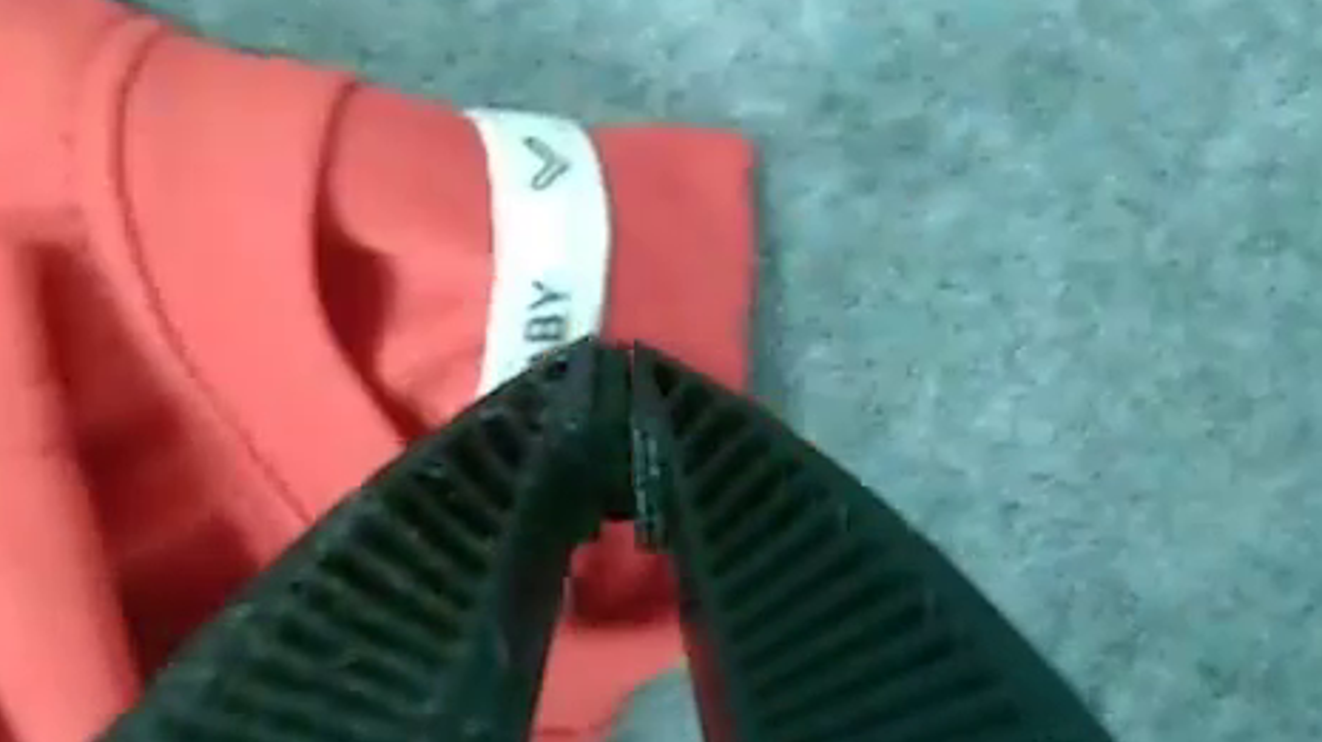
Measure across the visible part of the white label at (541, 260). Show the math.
Actual size ≈ 2.3 cm
Edges: (534, 114), (546, 350)
Size in pixels = √((546 − 534)² + (350 − 114)²) = 236 px
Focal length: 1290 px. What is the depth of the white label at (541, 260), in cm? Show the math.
Depth = focal length × actual size ÷ size in pixels = 1290 × 2.3 ÷ 236 = 12.6 cm
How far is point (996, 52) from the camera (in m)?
0.130
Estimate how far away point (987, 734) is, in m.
0.084
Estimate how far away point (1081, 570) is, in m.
0.148
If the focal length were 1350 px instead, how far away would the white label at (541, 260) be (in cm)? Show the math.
Depth = focal length × actual size ÷ size in pixels = 1350 × 2.3 ÷ 236 = 13.2 cm
